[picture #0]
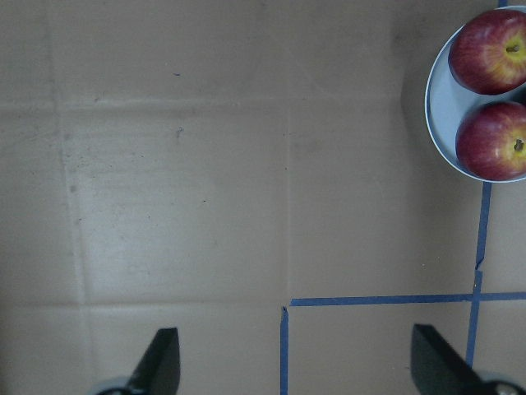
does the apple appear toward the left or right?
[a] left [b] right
b

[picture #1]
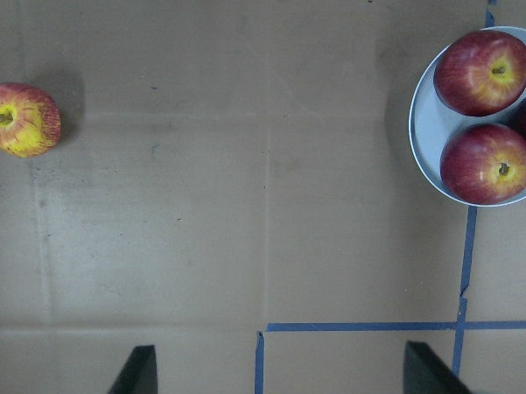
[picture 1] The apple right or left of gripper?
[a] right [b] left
b

